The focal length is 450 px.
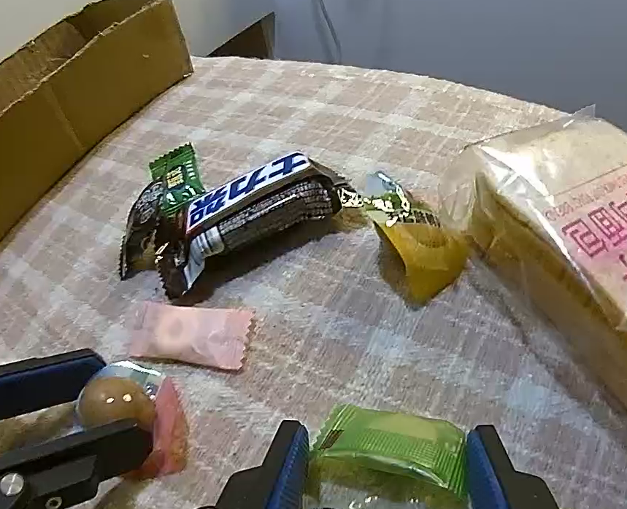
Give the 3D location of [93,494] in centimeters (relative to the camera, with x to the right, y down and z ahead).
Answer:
(-6.5, 6.3, 10.2)

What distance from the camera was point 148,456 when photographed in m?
0.130

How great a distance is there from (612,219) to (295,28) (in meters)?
0.752

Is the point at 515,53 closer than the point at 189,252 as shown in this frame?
No

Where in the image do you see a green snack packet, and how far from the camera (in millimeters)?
(387, 451), 105 millimeters

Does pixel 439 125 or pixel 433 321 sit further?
pixel 439 125

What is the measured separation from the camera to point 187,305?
168mm

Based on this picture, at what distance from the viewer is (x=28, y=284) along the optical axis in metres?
0.198

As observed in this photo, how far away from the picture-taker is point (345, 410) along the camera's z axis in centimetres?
12.3

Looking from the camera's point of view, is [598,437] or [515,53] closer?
[598,437]

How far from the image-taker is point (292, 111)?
23.9 cm

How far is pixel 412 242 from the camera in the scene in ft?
0.469

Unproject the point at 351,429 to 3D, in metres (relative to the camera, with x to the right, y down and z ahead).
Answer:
(0.010, 0.047, 0.114)

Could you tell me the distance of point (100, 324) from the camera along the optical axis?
171 millimetres

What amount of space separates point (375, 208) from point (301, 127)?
0.322ft

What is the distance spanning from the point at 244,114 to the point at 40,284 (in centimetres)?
14.1

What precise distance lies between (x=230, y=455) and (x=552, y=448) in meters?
0.098

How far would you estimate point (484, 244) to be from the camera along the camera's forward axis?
0.149 metres
